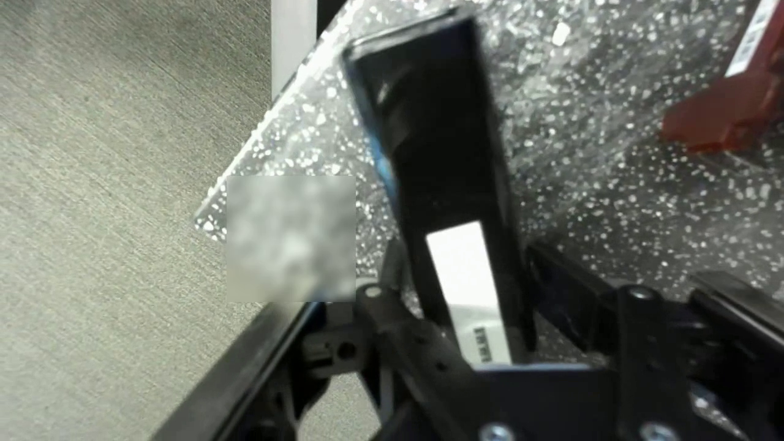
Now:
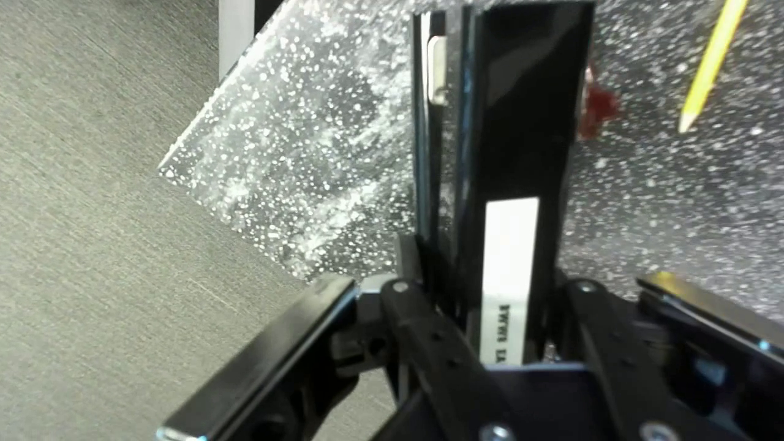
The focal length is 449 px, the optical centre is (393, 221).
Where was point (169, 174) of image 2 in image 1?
[207, 226]
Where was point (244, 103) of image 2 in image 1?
[305, 130]
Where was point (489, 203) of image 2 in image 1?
moved
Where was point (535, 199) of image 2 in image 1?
moved
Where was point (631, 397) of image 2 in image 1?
on the gripper
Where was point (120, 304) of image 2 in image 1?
[182, 322]
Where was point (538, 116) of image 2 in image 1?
moved
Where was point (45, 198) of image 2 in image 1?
[112, 218]
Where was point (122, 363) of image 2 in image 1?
[183, 380]
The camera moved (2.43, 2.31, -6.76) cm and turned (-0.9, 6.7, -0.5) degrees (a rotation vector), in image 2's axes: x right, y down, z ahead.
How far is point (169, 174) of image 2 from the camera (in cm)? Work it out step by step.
Match in image 1: (207, 226)
Lens distortion: small
Without the rotation = (207, 226) rotated by (0.9, -6.7, 0.5) degrees = (142, 217)
Parallax in y = 217 - 174 = 43 px
Pixels from centre = 217 - 221 = -4 px
Depth = (focal length * move down - pixels from centre * move ahead) / parallax = (449 * 2.31 - (-4) * (-6.76)) / 43 = (1037.19 - 27.04) / 43 = 1010.15 / 43 = 23.5 cm
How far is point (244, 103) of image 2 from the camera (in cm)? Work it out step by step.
Match in image 1: (305, 130)
Lens distortion: small
Without the rotation = (305, 130) rotated by (0.9, -6.7, 0.5) degrees = (249, 119)
Parallax in y = 119 - 103 = 16 px
Pixels from centre = 119 - 221 = -102 px
Depth = (focal length * move down - pixels from centre * move ahead) / parallax = (449 * 2.31 - (-102) * (-6.76)) / 16 = (1037.19 - 689.52) / 16 = 347.67 / 16 = 21.7 cm
